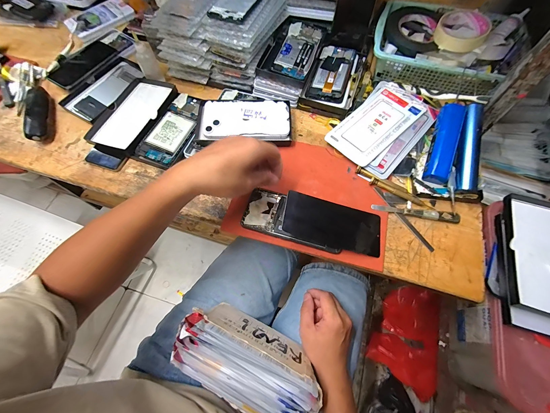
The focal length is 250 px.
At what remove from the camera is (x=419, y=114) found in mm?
453

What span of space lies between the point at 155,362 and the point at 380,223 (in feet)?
1.425

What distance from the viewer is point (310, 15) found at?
0.518 m

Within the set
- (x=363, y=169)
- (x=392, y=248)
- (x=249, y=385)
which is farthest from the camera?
(x=363, y=169)

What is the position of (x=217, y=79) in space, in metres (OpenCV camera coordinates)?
(-0.119, -0.266, 0.518)

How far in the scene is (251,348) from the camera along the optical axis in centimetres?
35.0

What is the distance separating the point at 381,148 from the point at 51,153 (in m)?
0.614

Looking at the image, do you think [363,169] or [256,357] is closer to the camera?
[256,357]

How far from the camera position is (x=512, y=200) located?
391 mm

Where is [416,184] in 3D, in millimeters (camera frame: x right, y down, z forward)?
(238, -38, 417)

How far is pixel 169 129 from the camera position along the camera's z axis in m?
0.468

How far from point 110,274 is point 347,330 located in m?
0.350

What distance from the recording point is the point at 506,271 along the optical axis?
1.189ft

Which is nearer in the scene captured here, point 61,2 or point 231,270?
point 231,270

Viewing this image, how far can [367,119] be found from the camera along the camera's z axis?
1.505ft

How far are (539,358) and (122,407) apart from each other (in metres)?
0.539

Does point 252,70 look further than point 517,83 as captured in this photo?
Yes

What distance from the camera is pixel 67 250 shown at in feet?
0.964

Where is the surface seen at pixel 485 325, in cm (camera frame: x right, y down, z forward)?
(33.1, 18.8, 39.0)

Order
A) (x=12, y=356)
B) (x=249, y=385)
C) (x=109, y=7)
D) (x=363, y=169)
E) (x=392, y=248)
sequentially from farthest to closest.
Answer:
1. (x=109, y=7)
2. (x=363, y=169)
3. (x=392, y=248)
4. (x=249, y=385)
5. (x=12, y=356)

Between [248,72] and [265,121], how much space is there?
11.1cm

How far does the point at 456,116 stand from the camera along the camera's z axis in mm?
404

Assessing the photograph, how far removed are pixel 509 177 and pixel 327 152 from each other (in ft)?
1.284
